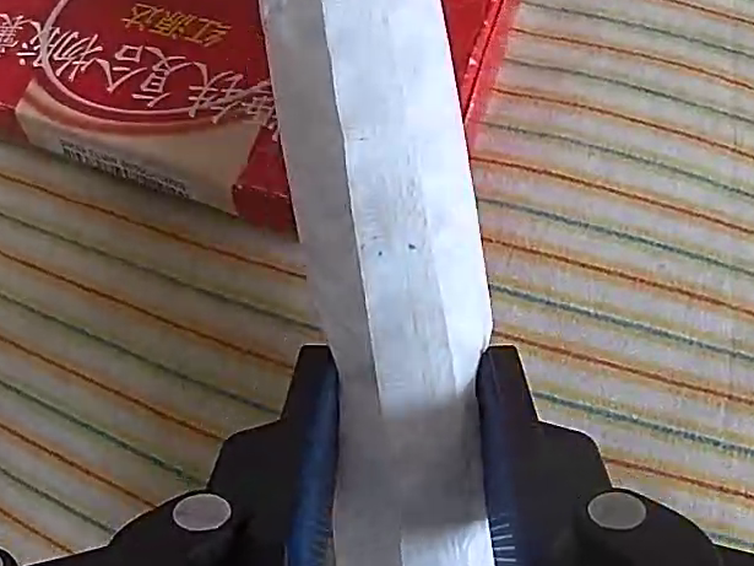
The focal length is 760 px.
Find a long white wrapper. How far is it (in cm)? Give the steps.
Pixel: (352, 15)
Edges: (297, 222), (473, 199)
Span in pixels = √((473 − 297)² + (222 − 199)²) = 177 px
Real span ≈ 2.9 cm
Depth = focal length × real span ÷ span in pixels = 760 × 2.9 ÷ 177 = 12.5 cm
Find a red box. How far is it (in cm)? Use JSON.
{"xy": [107, 43], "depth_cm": 16.0}
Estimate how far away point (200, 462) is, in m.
0.137
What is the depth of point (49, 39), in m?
0.162
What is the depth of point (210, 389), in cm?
14.3
